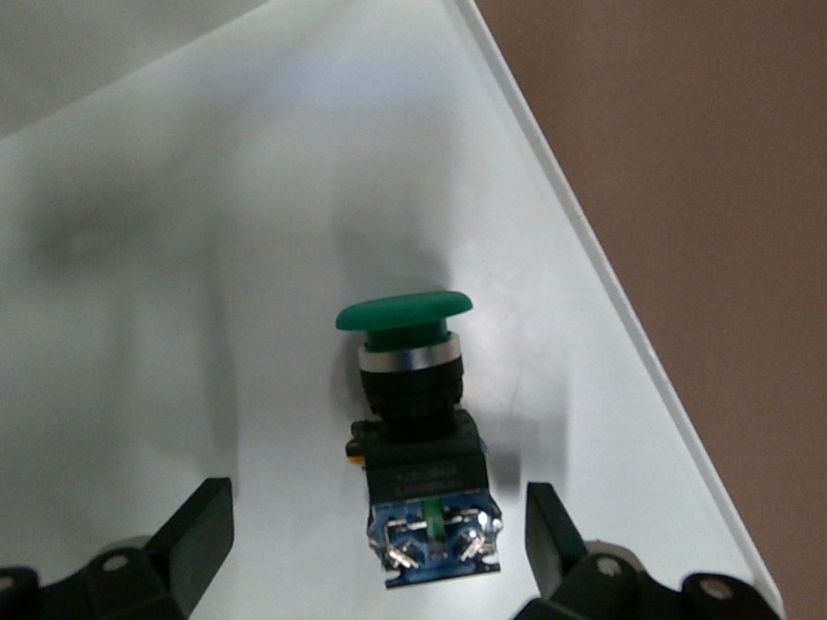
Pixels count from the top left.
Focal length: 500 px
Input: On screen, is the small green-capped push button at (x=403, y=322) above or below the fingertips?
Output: above
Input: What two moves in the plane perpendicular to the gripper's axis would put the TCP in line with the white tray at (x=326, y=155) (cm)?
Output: left: 1.9 centimeters and up: 11.1 centimeters
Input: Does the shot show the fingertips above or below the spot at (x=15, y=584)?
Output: above
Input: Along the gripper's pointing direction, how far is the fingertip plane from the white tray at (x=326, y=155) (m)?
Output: 0.014 meters
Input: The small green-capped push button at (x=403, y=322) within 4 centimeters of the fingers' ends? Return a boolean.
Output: false
